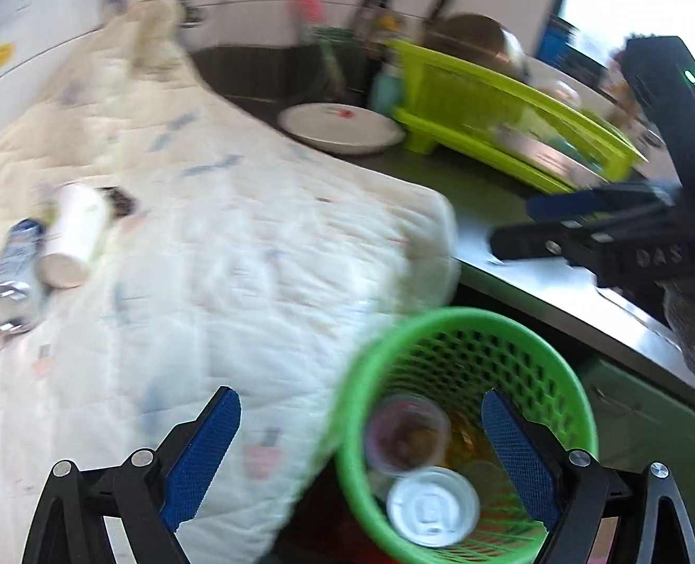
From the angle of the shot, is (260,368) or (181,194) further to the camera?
(181,194)

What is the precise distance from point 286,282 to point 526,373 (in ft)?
0.94

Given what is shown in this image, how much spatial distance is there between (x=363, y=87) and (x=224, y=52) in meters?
0.32

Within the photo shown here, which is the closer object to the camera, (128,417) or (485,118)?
(128,417)

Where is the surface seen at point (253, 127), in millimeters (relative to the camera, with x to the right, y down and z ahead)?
(-134, -220, 410)

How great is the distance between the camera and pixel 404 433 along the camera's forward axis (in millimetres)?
342

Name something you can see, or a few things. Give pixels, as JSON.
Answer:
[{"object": "green mesh basket", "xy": [464, 321]}]

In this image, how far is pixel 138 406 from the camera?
177 mm

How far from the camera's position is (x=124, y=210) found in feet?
0.95

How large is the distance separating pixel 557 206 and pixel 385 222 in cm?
18.0

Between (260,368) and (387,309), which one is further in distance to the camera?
(387,309)

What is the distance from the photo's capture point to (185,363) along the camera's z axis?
0.20 metres

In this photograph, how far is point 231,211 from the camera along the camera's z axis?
317 millimetres

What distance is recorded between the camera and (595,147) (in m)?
0.34

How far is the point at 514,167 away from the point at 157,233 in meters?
0.47

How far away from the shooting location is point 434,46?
385 millimetres

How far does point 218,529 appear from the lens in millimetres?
139

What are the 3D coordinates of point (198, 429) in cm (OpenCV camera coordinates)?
(-4.5, 4.3, 8.1)
